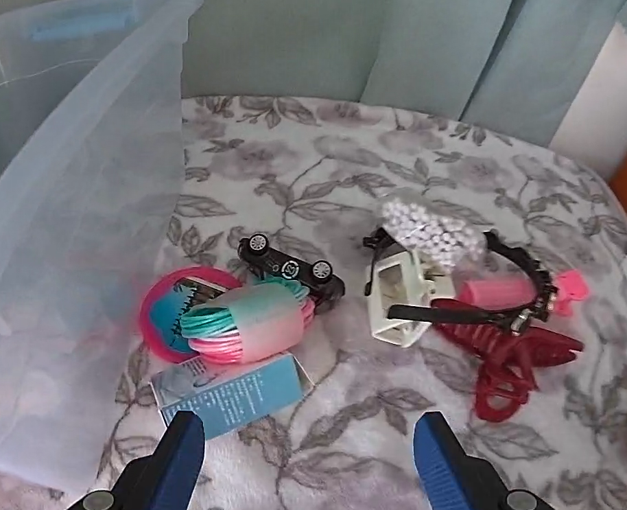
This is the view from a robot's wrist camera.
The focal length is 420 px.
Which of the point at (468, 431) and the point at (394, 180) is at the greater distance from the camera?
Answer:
the point at (394, 180)
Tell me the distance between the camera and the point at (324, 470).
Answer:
about 16.9 centimetres
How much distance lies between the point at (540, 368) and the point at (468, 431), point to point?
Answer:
about 6.5 centimetres
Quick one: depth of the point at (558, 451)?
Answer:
about 18.0 centimetres
